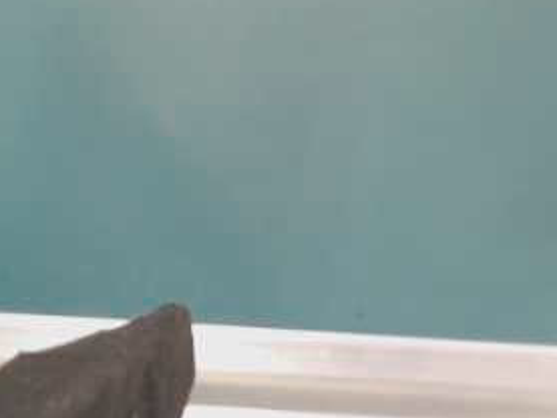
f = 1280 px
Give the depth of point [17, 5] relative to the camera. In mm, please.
352 mm
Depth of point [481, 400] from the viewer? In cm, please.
27.1 cm
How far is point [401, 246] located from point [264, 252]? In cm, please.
3.4 cm
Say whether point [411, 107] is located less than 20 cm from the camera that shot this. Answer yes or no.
no
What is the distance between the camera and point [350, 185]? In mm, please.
326 mm
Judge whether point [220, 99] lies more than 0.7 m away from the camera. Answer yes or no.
no
